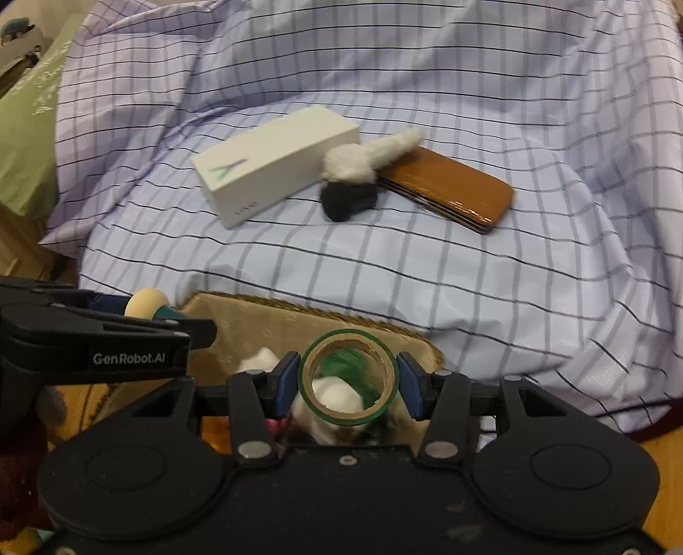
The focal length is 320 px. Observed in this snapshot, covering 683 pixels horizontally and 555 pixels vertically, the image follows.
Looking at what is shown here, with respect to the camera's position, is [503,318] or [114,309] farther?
[503,318]

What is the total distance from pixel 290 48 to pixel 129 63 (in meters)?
0.294

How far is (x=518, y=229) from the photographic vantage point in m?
0.279

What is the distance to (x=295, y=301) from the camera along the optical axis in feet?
0.878

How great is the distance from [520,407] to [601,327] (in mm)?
206

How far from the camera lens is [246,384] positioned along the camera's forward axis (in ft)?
0.289

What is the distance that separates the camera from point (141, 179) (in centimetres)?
39.1

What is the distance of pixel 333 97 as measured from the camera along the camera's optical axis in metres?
0.474

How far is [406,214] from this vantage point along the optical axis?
11.84 inches

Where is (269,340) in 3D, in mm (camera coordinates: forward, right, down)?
(279, -74, 52)

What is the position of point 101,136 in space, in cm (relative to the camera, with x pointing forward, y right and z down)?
(32.7, -37.2, -21.8)

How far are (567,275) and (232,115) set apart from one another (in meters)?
0.544

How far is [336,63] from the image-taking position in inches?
17.27

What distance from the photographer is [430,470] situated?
0.167ft

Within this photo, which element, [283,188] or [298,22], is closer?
[283,188]

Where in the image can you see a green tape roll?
(349,376)

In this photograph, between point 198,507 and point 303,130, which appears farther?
point 303,130

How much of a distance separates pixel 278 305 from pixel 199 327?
105 mm
